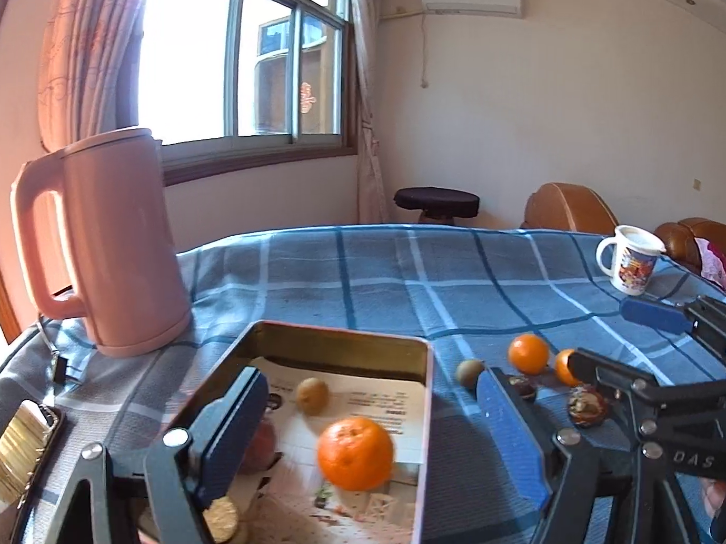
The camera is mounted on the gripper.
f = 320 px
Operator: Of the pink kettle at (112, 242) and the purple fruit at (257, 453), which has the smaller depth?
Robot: the purple fruit
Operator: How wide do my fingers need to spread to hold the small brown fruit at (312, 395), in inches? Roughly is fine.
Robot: 1 in
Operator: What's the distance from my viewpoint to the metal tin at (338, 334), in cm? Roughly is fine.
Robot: 25 cm
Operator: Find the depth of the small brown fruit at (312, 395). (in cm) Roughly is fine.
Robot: 22 cm
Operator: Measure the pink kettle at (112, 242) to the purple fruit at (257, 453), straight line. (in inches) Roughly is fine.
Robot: 10 in
